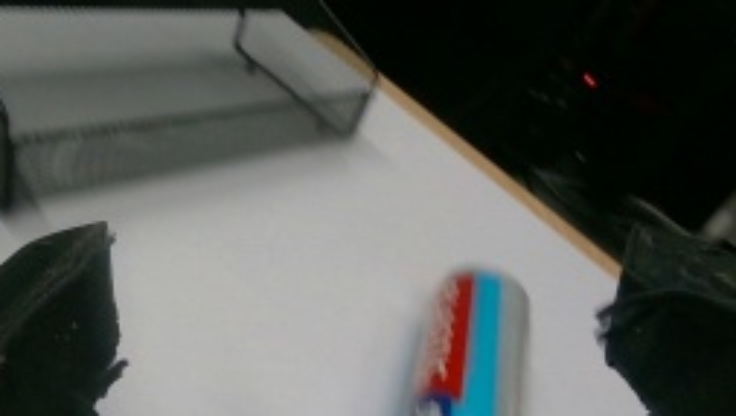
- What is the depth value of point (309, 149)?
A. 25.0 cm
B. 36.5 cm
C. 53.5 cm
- C.
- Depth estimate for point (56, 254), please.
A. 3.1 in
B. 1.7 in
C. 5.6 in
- A.
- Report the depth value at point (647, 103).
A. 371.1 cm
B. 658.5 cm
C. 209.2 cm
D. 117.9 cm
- C.
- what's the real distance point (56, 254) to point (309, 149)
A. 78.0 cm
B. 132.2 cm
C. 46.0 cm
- C.
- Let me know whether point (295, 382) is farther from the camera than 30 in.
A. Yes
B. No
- B.
